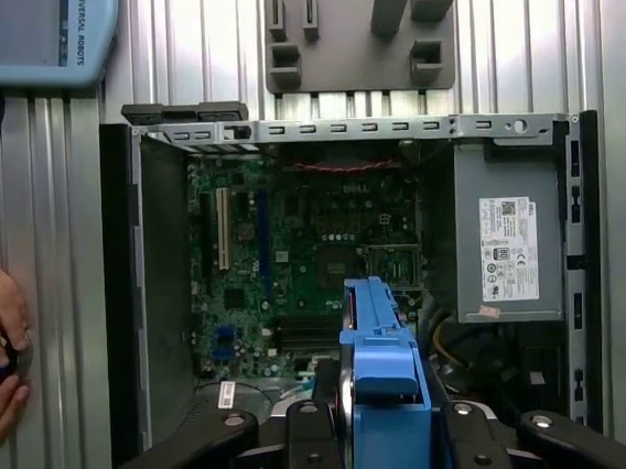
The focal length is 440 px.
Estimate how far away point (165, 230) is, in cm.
38.6
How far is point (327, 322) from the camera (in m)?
0.465
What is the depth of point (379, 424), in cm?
11.4
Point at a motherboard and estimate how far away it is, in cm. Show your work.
Position in the image: (280, 231)
Edges: (192, 268), (422, 263)
Span in the image = √((422 − 192)² + (268 − 263)²) = 230 px
True span ≈ 24.6 cm
Depth = focal length × true span ÷ span in the image = 440 × 24.6 ÷ 230 = 47.1 cm
